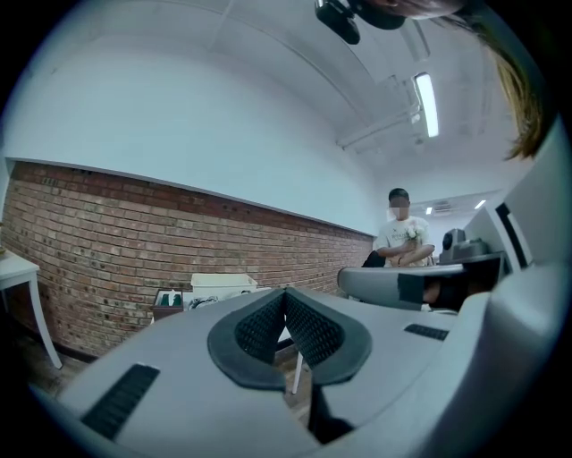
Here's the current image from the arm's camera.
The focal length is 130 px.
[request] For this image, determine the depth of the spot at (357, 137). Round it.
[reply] roughly 1.7 m
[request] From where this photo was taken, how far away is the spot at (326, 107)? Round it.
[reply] roughly 1.6 m
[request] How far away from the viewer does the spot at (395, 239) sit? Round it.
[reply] roughly 1.0 m
